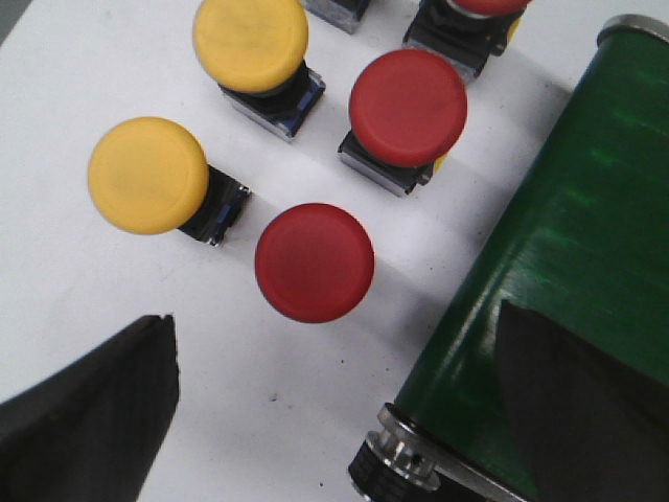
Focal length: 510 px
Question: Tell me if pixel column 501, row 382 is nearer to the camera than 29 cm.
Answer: Yes

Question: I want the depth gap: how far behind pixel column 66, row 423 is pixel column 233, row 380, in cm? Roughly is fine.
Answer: Approximately 16 cm

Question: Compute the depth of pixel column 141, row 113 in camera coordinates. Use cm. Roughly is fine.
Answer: Approximately 24 cm

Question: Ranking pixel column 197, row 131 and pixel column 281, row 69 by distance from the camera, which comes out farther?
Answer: Pixel column 197, row 131

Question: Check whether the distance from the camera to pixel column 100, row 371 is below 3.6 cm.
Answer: No

